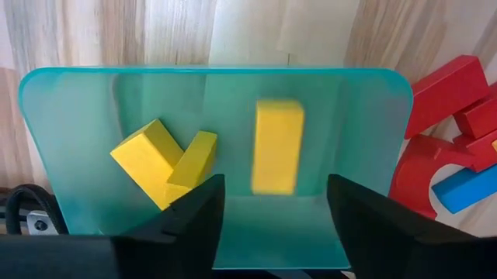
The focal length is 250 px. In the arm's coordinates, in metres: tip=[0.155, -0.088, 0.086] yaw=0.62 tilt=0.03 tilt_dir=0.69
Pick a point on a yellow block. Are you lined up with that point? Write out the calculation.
Yellow block: at (280, 113)
Where the gripper would land: (264, 145)
Error right in the picture ≈ 0.009 m
Error up in the picture ≈ 0.021 m
Picture right, in the arm's axes = (cos(yaw), sin(yaw)) = (cos(0.62), sin(0.62)) = (0.814, 0.581)
Picture up, in the arm's axes = (-sin(yaw), cos(yaw)) = (-0.581, 0.814)
Move = error right × picture right + error up × picture up = 0.009 × (0.814, 0.581) + 0.021 × (-0.581, 0.814) = (-0.005, 0.022) m
New position = tip + move = (0.155, -0.088) + (-0.005, 0.022) = (0.150, -0.066) m
Distance to move = √((-0.005)² + 0.022²) = 0.023 m
Lined up (within 0.02 m)? 0.023 ≥ 0.02, so no
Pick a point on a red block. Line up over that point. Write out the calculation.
Red block: at (454, 86)
Where the gripper would land: (264, 145)
Error right in the picture ≈ 0.128 m
Error up in the picture ≈ 0.033 m
Picture right, in the arm's axes = (cos(yaw), sin(yaw)) = (cos(0.62), sin(0.62)) = (0.814, 0.581)
Picture up, in the arm's axes = (-sin(yaw), cos(yaw)) = (-0.581, 0.814)
Move = error right × picture right + error up × picture up = 0.128 × (0.814, 0.581) + 0.033 × (-0.581, 0.814) = (0.085, 0.101) m
New position = tip + move = (0.155, -0.088) + (0.085, 0.101) = (0.240, 0.013) m
Distance to move = √(0.085² + 0.101²) = 0.132 m
Lined up before the move (within 0.02 m)? 0.132 ≥ 0.02, so no
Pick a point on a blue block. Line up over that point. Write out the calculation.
Blue block: at (468, 186)
Where the gripper would land: (264, 145)
Error right in the picture ≈ 0.164 m
Error up in the picture ≈ -0.046 m
Picture right, in the arm's axes = (cos(yaw), sin(yaw)) = (cos(0.62), sin(0.62)) = (0.814, 0.581)
Picture up, in the arm's axes = (-sin(yaw), cos(yaw)) = (-0.581, 0.814)
Move = error right × picture right + error up × picture up = 0.164 × (0.814, 0.581) + (-0.046) × (-0.581, 0.814) = (0.160, 0.058) m
New position = tip + move = (0.155, -0.088) + (0.160, 0.058) = (0.315, -0.030) m
Distance to move = √(0.160² + 0.058²) = 0.170 m
Lined up before the move (within 0.02 m)? 0.170 ≥ 0.02, so no
